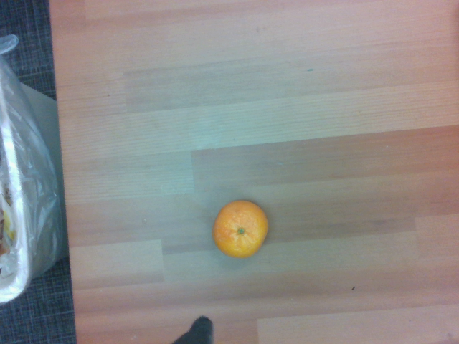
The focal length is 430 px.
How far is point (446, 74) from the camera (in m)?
0.414
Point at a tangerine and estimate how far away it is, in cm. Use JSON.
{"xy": [241, 221], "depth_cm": 38.6}
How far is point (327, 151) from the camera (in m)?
0.413
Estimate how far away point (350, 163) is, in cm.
41.2
